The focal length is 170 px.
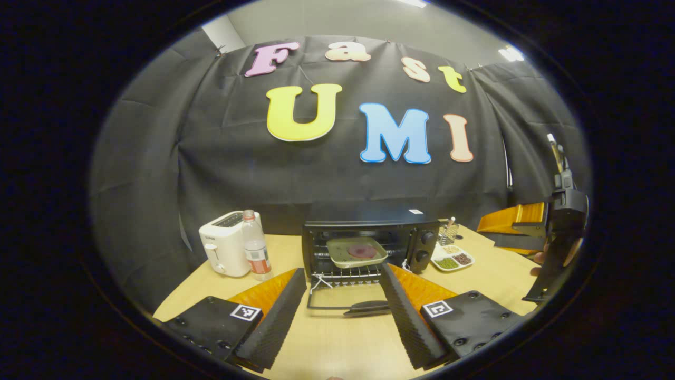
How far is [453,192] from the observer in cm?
76.0

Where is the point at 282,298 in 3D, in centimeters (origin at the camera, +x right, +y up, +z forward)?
(-3.6, -7.8, 8.7)

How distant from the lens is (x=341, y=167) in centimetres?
70.4

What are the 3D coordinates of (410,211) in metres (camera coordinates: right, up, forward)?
(0.215, -0.060, 0.465)

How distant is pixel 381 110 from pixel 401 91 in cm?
21.3

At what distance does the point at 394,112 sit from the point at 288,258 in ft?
2.806

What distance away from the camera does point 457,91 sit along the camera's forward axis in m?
0.697

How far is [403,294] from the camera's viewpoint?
3.41 inches

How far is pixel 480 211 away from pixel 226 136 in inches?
59.48

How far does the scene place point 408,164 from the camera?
2.370 feet

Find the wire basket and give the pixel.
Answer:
[448, 232]

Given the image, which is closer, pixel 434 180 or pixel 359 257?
pixel 359 257

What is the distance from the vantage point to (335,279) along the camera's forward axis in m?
0.418

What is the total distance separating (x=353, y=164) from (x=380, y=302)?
1.922 feet

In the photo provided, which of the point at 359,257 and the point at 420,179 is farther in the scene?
the point at 420,179

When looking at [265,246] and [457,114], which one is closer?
[265,246]

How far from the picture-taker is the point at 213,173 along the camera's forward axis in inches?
25.14

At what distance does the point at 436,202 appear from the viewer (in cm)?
75.8
